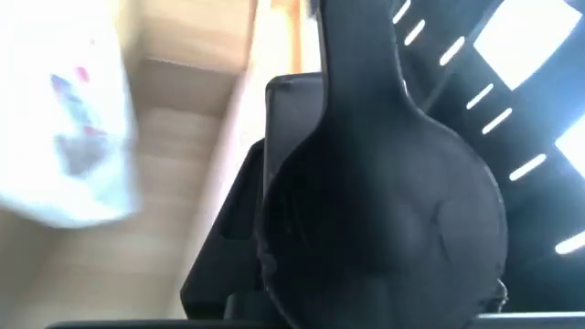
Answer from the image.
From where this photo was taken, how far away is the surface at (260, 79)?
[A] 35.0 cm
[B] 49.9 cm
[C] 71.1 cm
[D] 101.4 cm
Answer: [C] 71.1 cm
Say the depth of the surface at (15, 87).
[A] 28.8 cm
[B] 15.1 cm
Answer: [A] 28.8 cm
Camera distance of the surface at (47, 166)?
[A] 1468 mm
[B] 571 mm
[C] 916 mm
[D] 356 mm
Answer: [D] 356 mm
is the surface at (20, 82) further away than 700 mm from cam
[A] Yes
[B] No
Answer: [B] No
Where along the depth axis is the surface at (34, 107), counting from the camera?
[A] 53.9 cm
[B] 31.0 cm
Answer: [B] 31.0 cm
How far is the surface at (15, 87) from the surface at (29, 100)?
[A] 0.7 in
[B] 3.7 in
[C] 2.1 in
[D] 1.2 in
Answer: [A] 0.7 in
